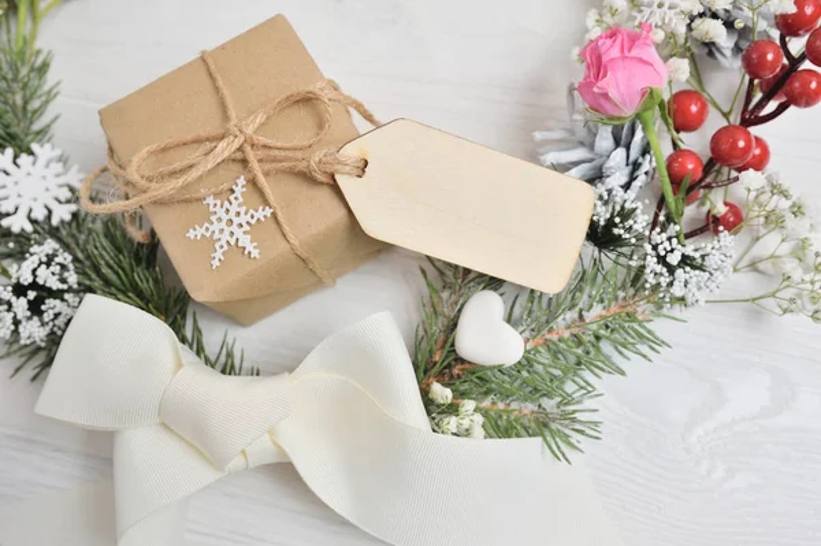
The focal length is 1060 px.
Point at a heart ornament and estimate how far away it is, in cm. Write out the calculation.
Pixel: (487, 333)
Endpoints: (471, 297), (502, 364)
Size in the image = sqrt((502 - 471)**2 + (364 - 297)**2) = 74 px
True size ~ 2.6 cm
Depth = focal length * true size / size in the image = 1060 * 2.6 / 74 = 37.2 cm
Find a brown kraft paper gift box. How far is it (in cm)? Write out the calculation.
Pixel: (294, 193)
Endpoints: (212, 51), (286, 303)
Size in the image = sqrt((286 - 212)**2 + (303 - 51)**2) = 263 px
True size ~ 9.1 cm
Depth = focal length * true size / size in the image = 1060 * 9.1 / 263 = 36.7 cm
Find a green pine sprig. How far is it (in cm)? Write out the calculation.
Pixel: (550, 352)
Endpoints: (416, 371), (654, 333)
Size in the image = sqrt((654 - 416)**2 + (371 - 333)**2) = 241 px
True size ~ 8.7 cm
Depth = focal length * true size / size in the image = 1060 * 8.7 / 241 = 38.3 cm
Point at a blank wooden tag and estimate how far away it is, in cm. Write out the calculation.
Pixel: (468, 204)
Endpoints: (342, 152), (580, 245)
Size in the image = sqrt((580 - 342)**2 + (245 - 152)**2) = 256 px
True size ~ 8.8 cm
Depth = focal length * true size / size in the image = 1060 * 8.8 / 256 = 36.4 cm
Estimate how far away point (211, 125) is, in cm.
36.7
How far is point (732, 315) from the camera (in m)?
0.40
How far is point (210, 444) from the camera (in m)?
0.35
